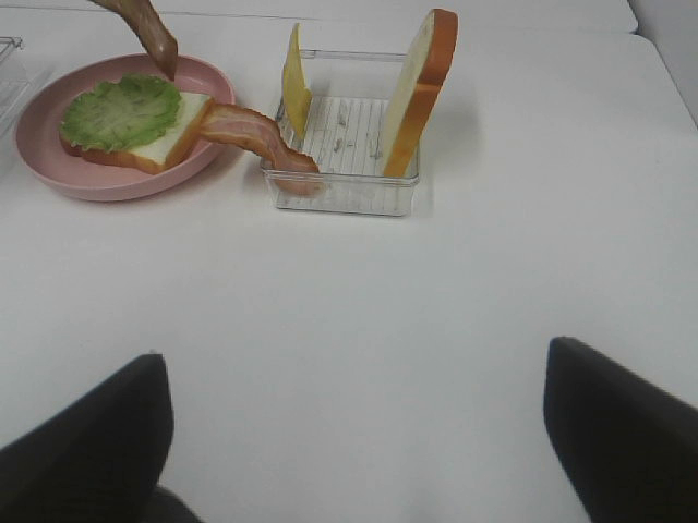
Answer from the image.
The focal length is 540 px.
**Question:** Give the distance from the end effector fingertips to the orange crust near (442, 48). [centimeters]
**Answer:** 33.9 centimetres

